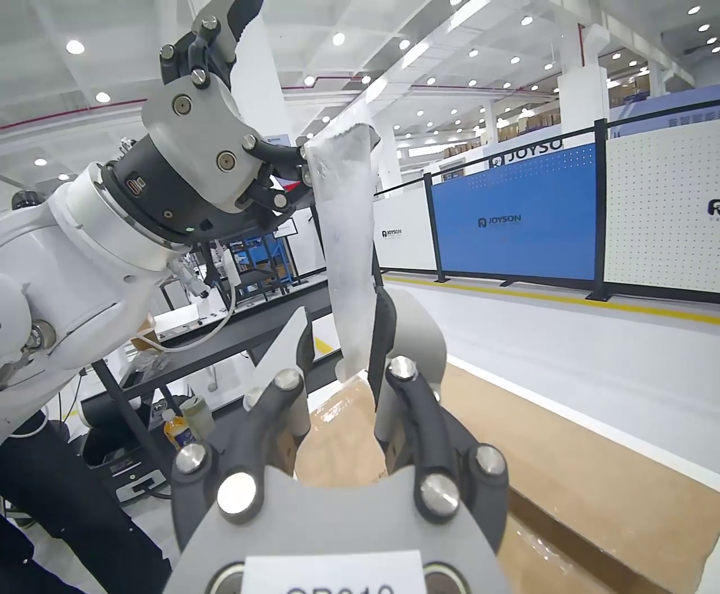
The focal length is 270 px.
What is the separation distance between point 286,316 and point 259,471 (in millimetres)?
752

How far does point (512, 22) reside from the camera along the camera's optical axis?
360.3 centimetres

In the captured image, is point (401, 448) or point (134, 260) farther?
point (134, 260)

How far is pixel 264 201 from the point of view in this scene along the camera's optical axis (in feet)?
0.551

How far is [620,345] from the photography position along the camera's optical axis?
4.311 ft

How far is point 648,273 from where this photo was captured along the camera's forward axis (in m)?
1.632

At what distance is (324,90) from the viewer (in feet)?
15.462

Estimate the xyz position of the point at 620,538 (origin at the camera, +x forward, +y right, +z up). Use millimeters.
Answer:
(137, 154, -141)

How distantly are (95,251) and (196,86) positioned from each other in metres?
0.113

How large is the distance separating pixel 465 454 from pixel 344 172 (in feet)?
0.432

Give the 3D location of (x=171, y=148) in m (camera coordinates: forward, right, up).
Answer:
(0.151, -0.106, 0.084)

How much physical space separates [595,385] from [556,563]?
139.2cm

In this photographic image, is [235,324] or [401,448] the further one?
[235,324]

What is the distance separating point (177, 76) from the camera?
0.494 feet

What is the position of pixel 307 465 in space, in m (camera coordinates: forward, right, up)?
(0.272, -0.048, -0.174)

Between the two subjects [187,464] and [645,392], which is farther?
[645,392]

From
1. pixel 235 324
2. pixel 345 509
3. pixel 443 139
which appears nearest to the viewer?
pixel 345 509

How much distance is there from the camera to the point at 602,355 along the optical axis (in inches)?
50.75

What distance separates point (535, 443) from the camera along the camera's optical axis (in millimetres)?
221

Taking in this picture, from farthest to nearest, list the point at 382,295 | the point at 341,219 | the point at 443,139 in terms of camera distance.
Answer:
1. the point at 443,139
2. the point at 341,219
3. the point at 382,295

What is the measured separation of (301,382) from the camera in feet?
0.268

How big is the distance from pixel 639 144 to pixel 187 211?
2381 millimetres

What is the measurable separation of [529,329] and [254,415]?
1934 mm
